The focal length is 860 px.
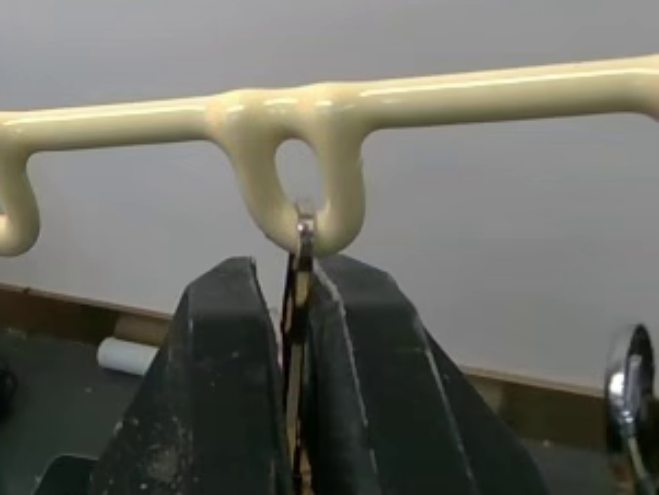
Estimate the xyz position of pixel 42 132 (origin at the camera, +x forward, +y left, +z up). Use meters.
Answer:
(0.104, 0.036, 0.014)

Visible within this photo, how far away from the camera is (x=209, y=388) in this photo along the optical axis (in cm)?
7.2

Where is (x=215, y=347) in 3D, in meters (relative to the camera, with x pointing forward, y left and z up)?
(0.077, 0.010, -0.009)

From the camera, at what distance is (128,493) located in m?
0.065

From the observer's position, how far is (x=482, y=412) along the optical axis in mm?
75

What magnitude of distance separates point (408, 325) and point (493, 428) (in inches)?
0.51

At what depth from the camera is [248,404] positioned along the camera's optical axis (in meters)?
0.071

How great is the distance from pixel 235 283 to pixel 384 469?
2.9cm

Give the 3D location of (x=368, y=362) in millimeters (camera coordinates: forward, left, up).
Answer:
(76, -3, -10)

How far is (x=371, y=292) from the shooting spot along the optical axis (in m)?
0.087

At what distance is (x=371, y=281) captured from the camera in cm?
8.9

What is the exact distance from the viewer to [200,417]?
0.069m

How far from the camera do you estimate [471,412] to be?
2.93 inches

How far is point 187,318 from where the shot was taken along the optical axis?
3.25 inches
